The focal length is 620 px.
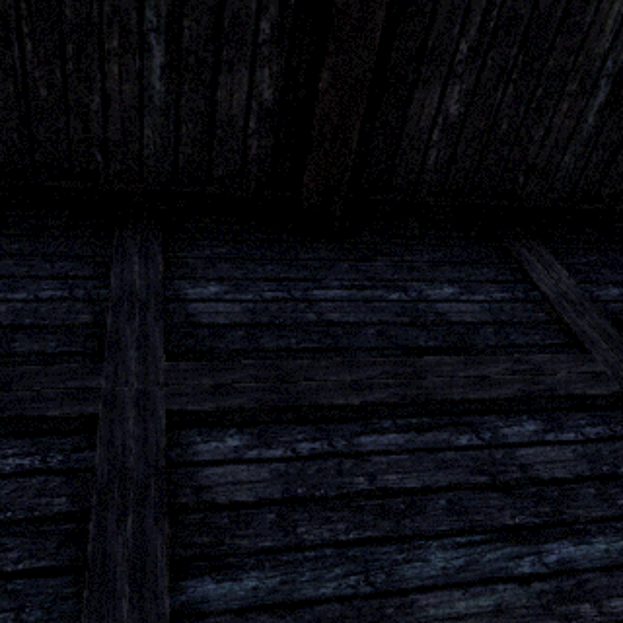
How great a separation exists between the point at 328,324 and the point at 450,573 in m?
1.63

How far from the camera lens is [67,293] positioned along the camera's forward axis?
369cm

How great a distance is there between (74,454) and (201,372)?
76 cm

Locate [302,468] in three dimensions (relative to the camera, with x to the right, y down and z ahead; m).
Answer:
(-0.05, 0.74, 3.02)

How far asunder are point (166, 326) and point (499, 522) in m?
2.04

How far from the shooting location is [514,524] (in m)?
2.98

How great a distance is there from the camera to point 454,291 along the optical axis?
4374 millimetres

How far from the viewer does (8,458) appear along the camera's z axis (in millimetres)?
2787

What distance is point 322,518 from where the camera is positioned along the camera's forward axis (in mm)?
2826

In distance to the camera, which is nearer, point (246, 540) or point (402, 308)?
point (246, 540)

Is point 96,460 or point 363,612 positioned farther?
point 96,460

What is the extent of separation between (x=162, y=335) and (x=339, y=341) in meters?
1.04

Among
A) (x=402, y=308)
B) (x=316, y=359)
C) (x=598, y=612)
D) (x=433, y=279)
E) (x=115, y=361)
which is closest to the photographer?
(x=598, y=612)

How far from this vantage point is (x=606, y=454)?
3.42m

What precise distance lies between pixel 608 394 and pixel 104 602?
2950 mm

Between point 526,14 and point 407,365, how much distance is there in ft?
7.97

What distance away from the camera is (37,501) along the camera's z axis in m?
2.66

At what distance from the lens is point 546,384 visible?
12.2 ft

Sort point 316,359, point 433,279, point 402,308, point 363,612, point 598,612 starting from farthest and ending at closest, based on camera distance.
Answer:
point 433,279
point 402,308
point 316,359
point 598,612
point 363,612

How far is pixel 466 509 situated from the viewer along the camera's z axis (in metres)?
3.00

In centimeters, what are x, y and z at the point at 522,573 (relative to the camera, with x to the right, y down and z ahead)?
(91, 113, 280)

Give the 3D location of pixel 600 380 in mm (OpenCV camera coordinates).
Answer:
(1741, 408, 3833)

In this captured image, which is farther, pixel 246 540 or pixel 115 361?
pixel 115 361
